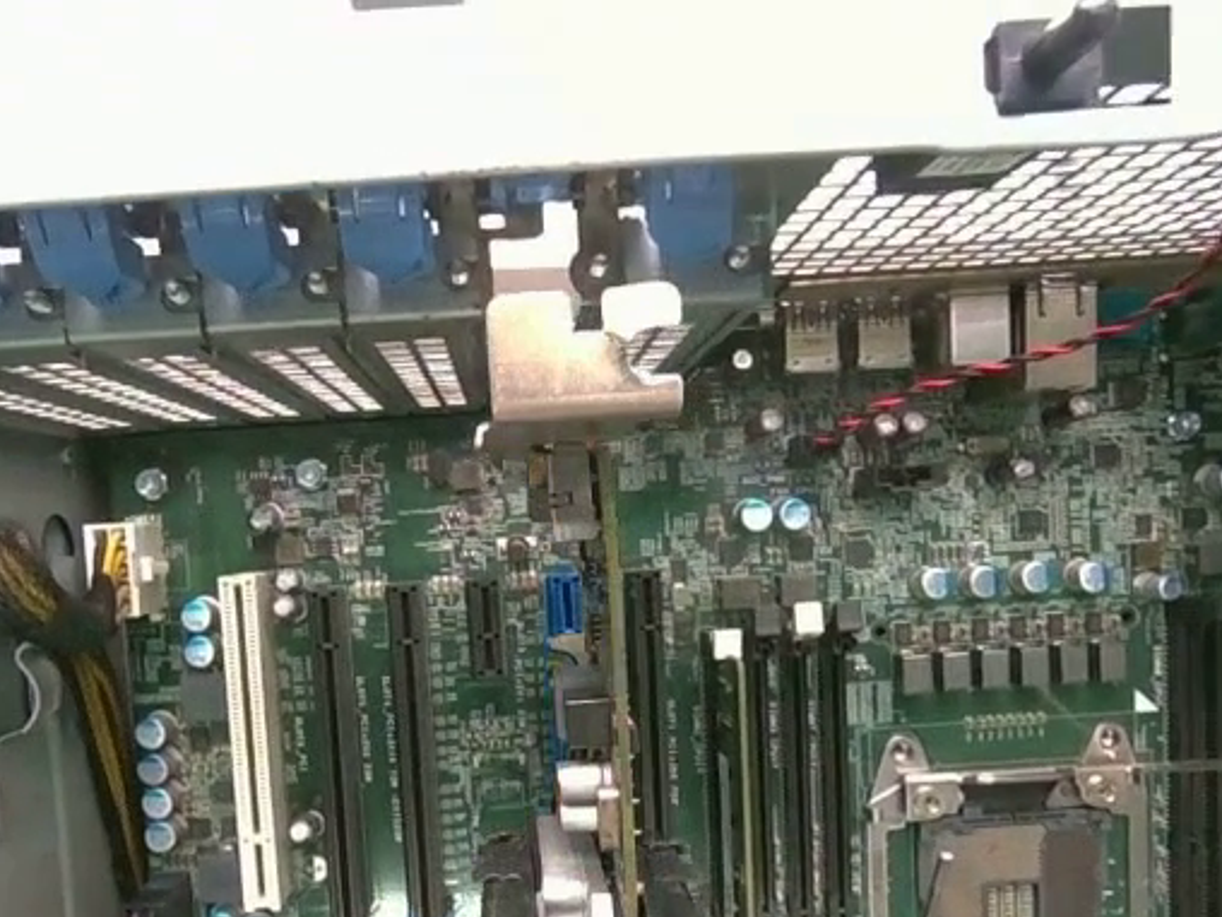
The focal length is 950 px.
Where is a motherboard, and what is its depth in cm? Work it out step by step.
Pixel: (874, 658)
Opposite edges: (137, 740), (1177, 674)
Apparent size = √((1177 - 137)² + (740 - 674)²) = 1042 px
Actual size ≈ 27.4 cm
Depth = focal length × actual size / apparent size = 950 × 27.4 / 1042 = 25.0 cm
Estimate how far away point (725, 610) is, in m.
0.246
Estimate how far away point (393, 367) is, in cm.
17.6
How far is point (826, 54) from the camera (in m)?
0.096
